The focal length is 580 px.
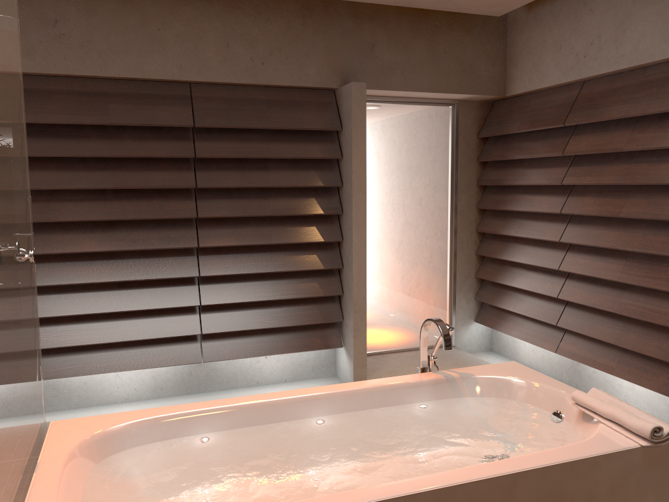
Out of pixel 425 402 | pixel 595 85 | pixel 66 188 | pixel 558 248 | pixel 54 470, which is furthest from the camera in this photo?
pixel 558 248

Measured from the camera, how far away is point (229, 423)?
2214 millimetres

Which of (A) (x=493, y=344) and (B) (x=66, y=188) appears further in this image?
(A) (x=493, y=344)

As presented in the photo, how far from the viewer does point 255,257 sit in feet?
12.7

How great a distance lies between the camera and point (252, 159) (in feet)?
12.6

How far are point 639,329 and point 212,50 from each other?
10.1 feet

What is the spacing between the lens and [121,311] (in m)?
3.58

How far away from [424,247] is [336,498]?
10.7 ft

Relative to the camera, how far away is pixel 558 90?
3.98 m

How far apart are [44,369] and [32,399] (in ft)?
6.00

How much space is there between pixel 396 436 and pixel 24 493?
1.22m

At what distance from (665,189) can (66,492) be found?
3.15 metres

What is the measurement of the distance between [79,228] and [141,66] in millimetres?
1057

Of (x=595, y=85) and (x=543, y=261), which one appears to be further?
(x=543, y=261)

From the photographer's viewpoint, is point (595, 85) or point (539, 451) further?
point (595, 85)

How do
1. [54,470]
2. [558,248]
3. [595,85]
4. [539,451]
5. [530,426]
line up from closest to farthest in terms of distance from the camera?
[54,470] < [539,451] < [530,426] < [595,85] < [558,248]

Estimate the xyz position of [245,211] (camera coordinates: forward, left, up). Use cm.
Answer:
(378, 58, 26)

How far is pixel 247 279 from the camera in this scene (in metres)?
3.90

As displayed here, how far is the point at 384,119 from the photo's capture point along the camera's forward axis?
4.42m

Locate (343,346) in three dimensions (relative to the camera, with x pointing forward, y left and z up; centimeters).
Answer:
(412, -7, -68)

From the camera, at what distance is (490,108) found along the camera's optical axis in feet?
15.4

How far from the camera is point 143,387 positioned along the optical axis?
151 inches

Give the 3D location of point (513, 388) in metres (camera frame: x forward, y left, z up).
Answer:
(2.50, -0.77, -0.59)
